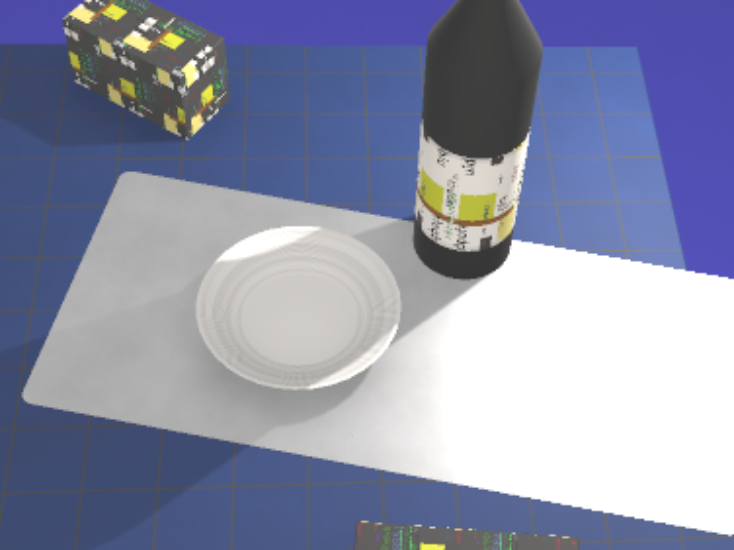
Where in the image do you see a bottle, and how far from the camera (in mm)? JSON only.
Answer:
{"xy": [475, 123], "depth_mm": 999}

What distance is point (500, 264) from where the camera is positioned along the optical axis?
1158 millimetres

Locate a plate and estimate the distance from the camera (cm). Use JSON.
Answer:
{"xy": [297, 307], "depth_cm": 112.5}

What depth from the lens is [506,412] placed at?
1068 millimetres

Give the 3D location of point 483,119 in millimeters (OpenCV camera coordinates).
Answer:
(88, -117, 995)

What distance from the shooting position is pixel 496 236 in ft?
3.663

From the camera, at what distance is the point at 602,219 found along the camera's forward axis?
3.930 ft

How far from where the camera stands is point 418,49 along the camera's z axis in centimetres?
133.1

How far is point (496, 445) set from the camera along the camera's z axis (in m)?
1.049

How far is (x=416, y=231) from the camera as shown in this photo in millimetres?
1149

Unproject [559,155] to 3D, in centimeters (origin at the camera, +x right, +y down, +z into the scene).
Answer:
(18.3, -11.4, 124.6)

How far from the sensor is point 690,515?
3.321 feet
